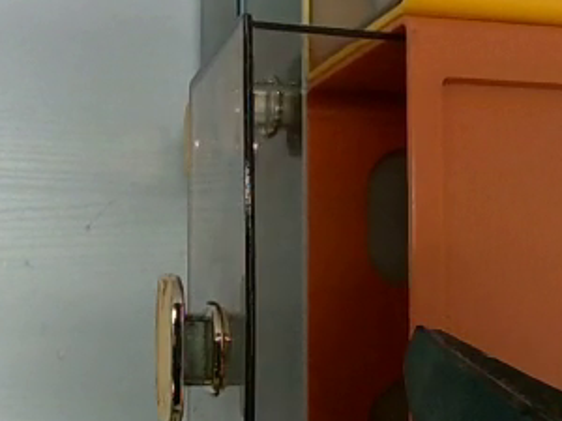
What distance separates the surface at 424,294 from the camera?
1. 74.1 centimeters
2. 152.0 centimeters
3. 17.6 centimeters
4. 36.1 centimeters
3.
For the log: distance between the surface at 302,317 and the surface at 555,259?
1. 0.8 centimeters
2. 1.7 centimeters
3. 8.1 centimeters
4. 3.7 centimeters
3.
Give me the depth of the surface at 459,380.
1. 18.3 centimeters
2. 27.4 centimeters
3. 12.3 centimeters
3.
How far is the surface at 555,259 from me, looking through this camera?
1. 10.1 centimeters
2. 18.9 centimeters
2.
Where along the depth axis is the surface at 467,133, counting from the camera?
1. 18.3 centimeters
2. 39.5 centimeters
1.
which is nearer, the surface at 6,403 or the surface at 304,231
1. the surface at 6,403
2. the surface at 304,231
2.
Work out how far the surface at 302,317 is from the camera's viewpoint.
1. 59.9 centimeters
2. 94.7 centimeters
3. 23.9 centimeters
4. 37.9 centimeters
3.
